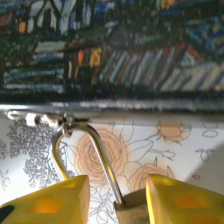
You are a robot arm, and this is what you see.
Q: Please tell me the depth of the small metal clasp at pixel <51, 120> as seen from the camera. (in mm)
A: Somewhere near 74 millimeters.
Q: Please tell me the depth of point <178, 150> as seen from the camera. (in mm)
A: Somewhere near 120 millimeters.
Q: Please tell me the depth of the small brass-coloured padlock at pixel <132, 209> as seen from the camera. (in mm)
A: Somewhere near 101 millimeters.
